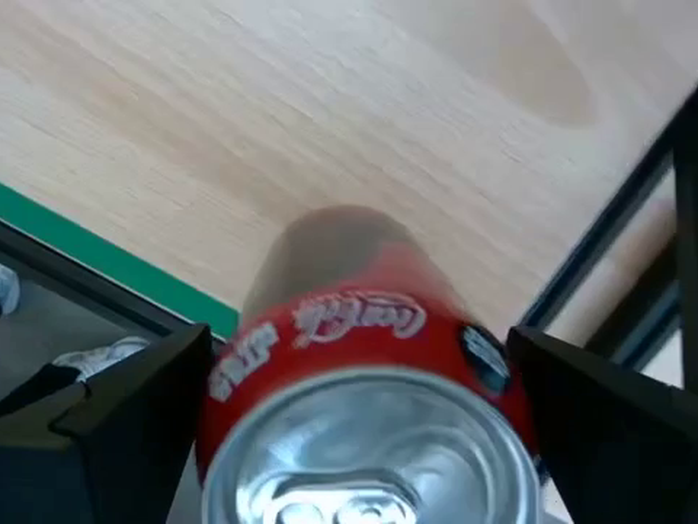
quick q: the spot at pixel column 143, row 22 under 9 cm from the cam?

No.

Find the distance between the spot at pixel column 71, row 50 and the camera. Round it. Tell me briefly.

I'd say 16 cm.

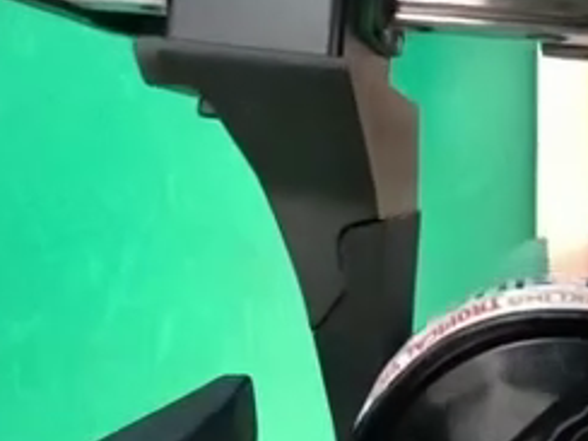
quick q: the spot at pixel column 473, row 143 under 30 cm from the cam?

No.

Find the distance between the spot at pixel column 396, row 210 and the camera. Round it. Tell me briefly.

I'd say 13 cm.

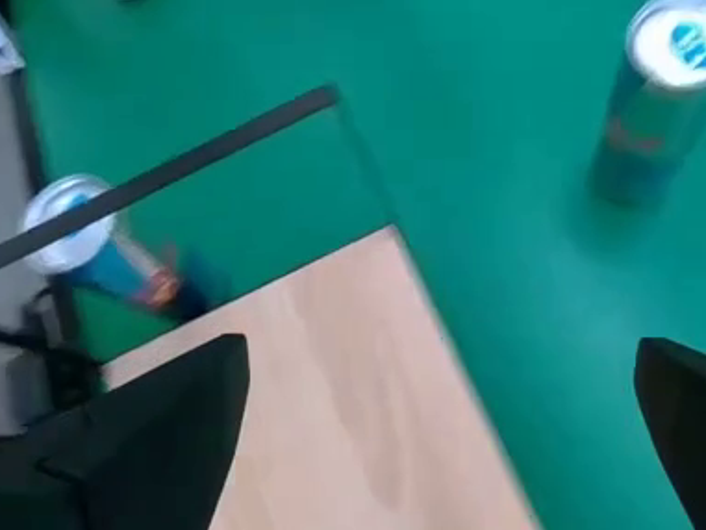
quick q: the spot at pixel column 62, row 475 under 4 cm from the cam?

No.

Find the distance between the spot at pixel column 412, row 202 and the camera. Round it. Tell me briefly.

I'd say 41 cm.

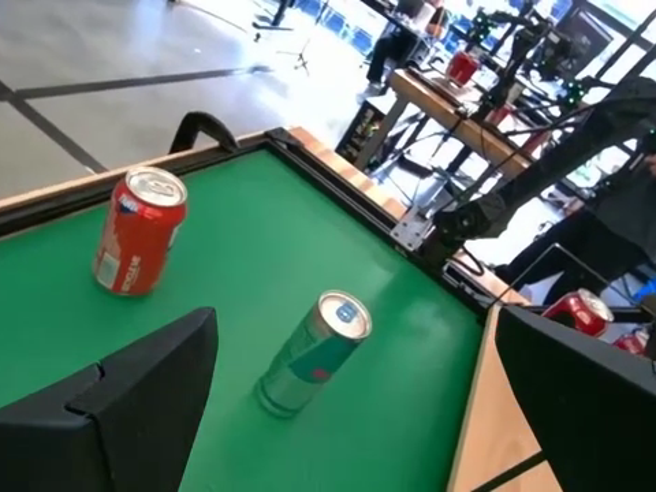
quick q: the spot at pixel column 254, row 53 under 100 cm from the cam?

No.

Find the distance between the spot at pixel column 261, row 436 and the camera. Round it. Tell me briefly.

I'd say 41 cm.

